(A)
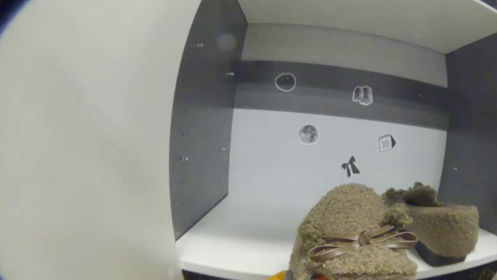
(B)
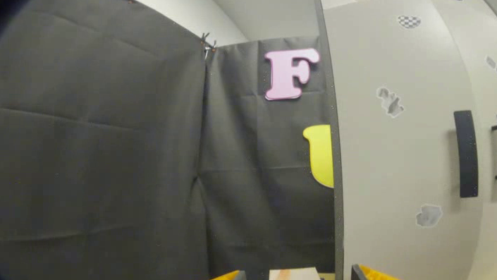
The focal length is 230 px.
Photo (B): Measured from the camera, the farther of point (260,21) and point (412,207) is point (260,21).
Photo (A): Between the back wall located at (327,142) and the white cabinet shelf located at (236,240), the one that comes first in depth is the white cabinet shelf.
